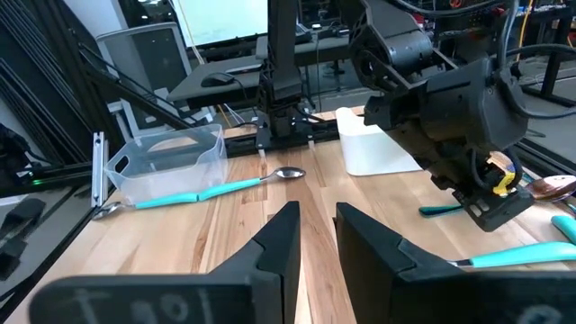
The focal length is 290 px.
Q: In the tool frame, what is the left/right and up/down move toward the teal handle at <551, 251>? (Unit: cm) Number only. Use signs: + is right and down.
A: [+25.5, +13.7]
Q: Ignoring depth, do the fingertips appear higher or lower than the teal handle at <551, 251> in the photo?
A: higher
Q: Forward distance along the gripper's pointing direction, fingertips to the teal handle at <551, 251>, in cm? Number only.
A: 15.2
